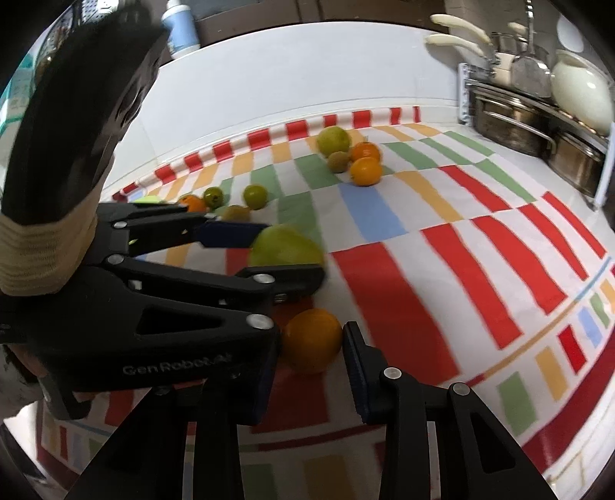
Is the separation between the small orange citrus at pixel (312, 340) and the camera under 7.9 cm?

no

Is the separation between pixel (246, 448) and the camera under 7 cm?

no

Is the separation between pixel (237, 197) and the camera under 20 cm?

no

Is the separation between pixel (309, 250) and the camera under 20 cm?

yes

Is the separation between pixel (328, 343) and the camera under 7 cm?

no

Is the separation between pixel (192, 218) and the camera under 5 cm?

no

